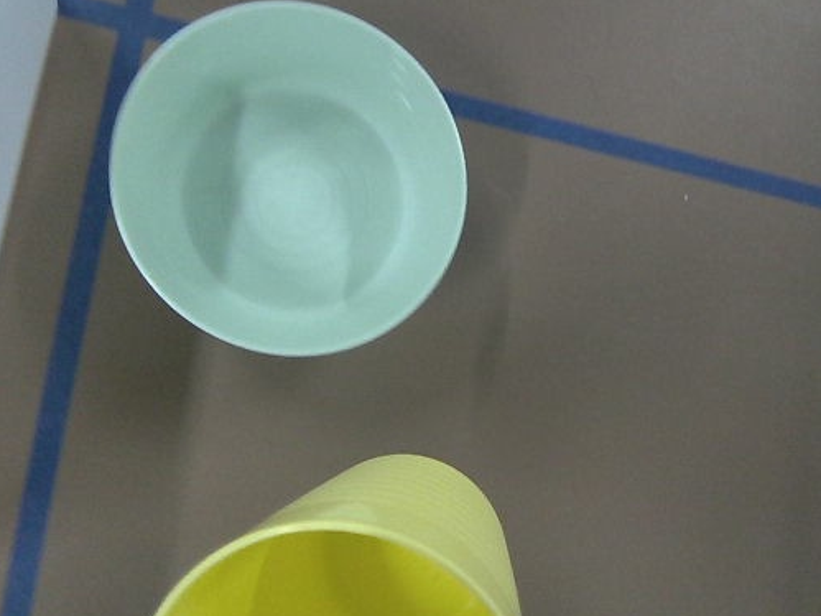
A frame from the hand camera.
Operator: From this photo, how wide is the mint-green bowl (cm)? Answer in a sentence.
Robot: The mint-green bowl is approximately 12.0 centimetres in width.
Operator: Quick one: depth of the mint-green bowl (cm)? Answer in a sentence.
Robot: From the viewpoint of this photo, the mint-green bowl is 30.6 centimetres away.
